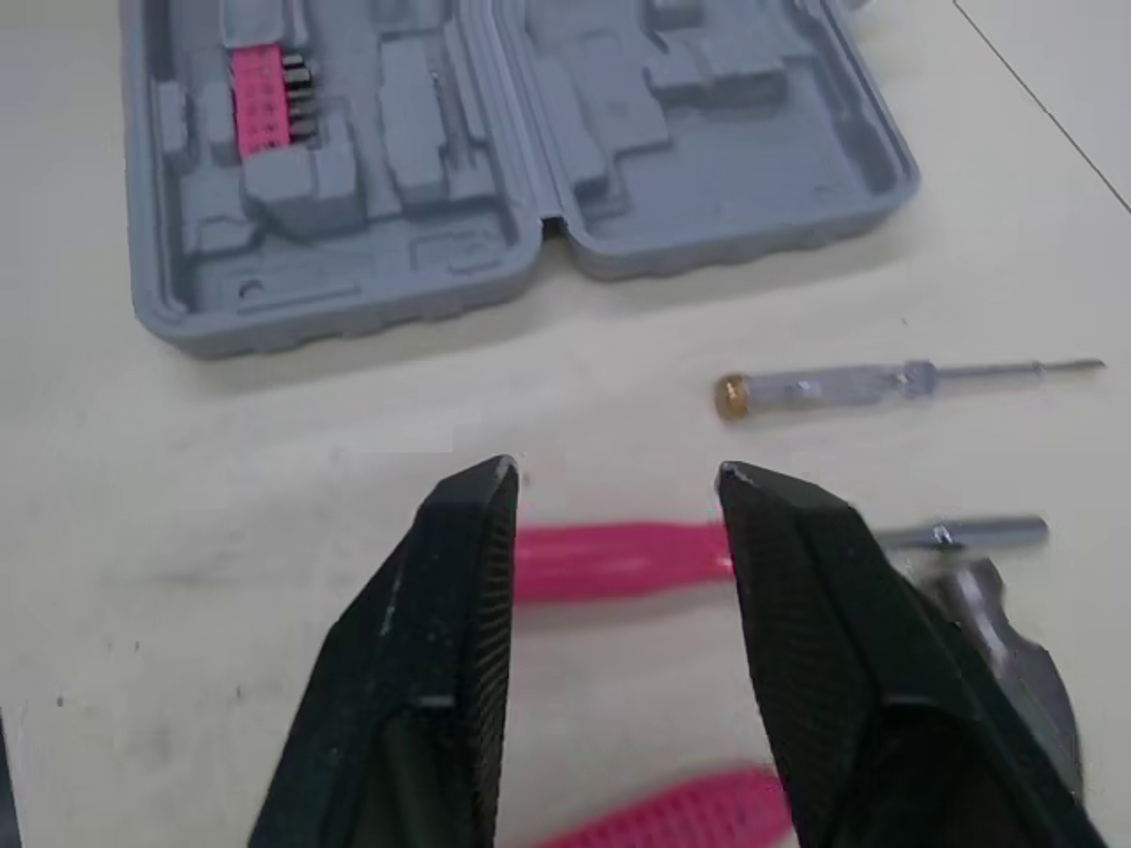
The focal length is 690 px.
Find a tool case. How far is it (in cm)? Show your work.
Position in the image: (350, 166)
Edges: (128, 178), (918, 178)
Apparent size = 918 - 128 = 790 px
Physical size ≈ 25.7 cm
Distance from the camera = focal length · physical size / apparent size = 690 · 25.7 / 790 = 22.4 cm
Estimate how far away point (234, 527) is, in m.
0.194
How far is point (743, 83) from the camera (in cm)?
25.1
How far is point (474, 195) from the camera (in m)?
0.225
